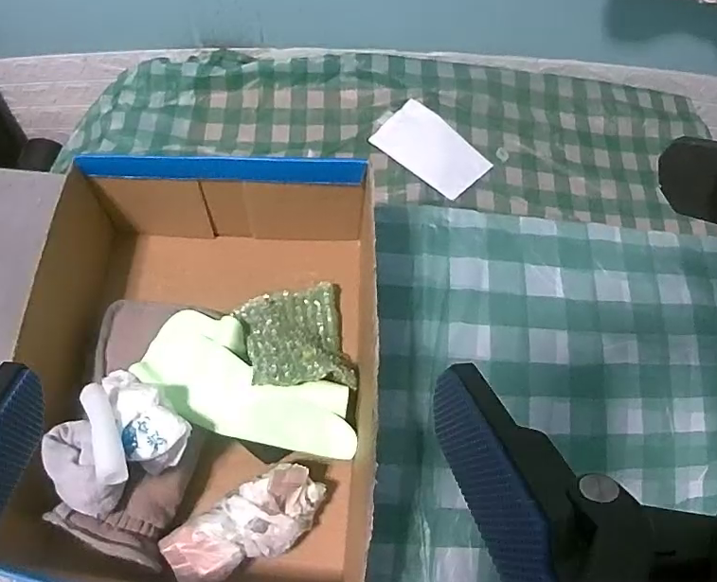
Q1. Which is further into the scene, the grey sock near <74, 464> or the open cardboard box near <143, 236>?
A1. open cardboard box

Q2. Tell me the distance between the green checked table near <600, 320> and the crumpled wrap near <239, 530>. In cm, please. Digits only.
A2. 33.1

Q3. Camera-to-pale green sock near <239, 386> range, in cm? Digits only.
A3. 38.3

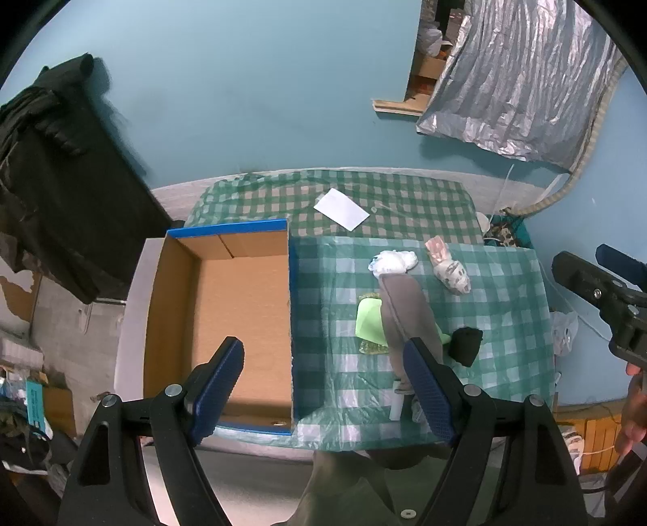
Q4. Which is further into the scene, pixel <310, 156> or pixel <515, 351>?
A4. pixel <310, 156>

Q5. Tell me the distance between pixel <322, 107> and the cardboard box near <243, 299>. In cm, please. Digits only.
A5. 65.0

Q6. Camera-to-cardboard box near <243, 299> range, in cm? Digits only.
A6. 43.0

